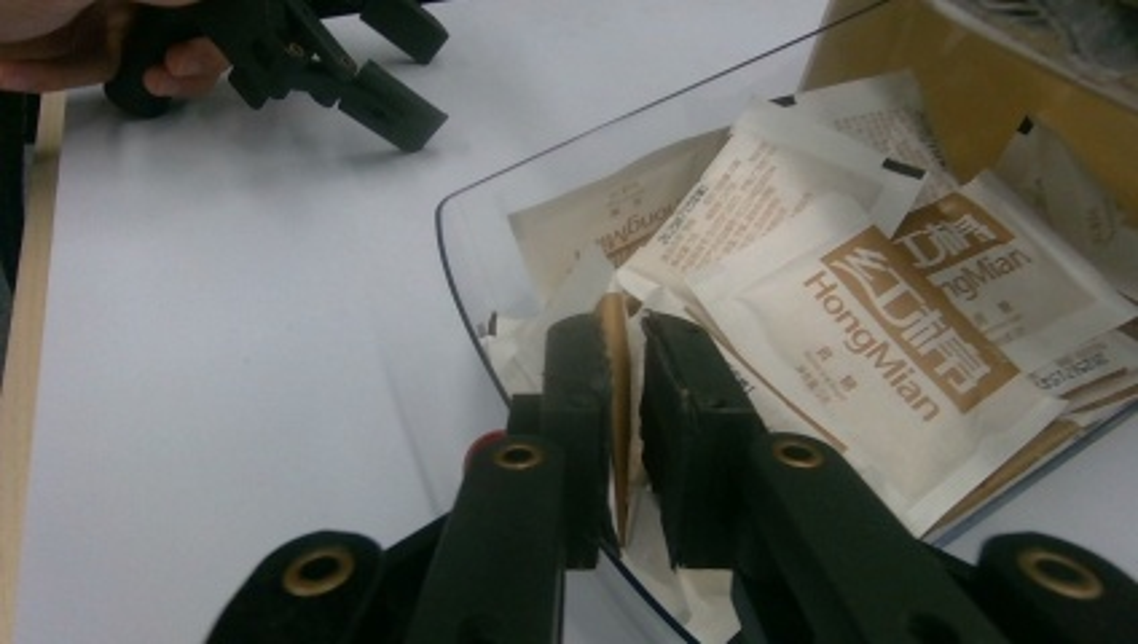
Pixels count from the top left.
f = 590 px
### How long is the white packet at column 852, row 334 at its longest point? Round it.
roughly 0.07m

### At what distance from the camera does the white packet at column 852, row 334 appear? Round it.
roughly 0.12m

